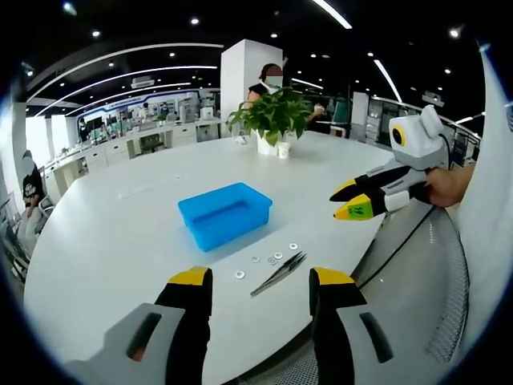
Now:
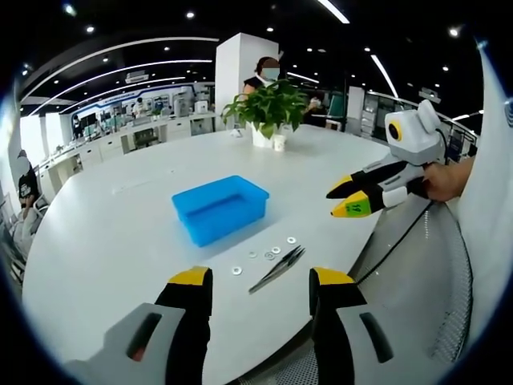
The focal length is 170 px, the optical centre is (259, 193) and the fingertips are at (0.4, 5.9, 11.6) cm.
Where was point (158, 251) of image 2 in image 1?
[164, 255]
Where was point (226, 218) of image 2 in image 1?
[230, 224]
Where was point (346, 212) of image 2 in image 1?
[349, 214]
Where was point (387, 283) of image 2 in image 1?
[388, 289]
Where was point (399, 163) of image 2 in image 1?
[402, 168]
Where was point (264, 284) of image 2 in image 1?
[265, 287]
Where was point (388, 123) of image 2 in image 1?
[392, 128]
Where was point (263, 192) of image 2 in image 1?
[266, 199]
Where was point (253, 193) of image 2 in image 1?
[257, 200]
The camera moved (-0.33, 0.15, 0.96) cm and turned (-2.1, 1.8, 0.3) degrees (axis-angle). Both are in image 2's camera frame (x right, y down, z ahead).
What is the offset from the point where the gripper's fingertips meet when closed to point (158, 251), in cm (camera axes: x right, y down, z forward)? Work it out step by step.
Match in image 1: (164, 255)
Lens distortion: too large to triangulate
Estimated depth ≈ 25.0 cm
Right of the camera ≈ -18.1 cm
Down from the camera ≈ 10.2 cm
From the fingertips = (right, down, depth) − fingertips = (-18.1, 10.2, 25.0) − (0.4, 5.9, 11.6) = (-18.5, 4.3, 13.4) cm
Would closing now pinch that exact spot? no
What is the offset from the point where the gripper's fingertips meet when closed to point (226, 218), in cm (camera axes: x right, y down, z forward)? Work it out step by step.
Match in image 1: (230, 224)
Lens distortion: small
Without the rotation = (230, 224) rotated by (2.1, -1.8, -0.3) degrees = (225, 218)
Parallax in x = 225 − 226 = -1 px, too small to triangulate
Estimated depth ≈ 28.1 cm
Right of the camera ≈ -5.7 cm
Down from the camera ≈ 4.2 cm
From the fingertips = (right, down, depth) − fingertips = (-5.7, 4.2, 28.1) − (0.4, 5.9, 11.6) = (-6.1, -1.7, 16.5) cm
Would closing now pinch that exact spot? no
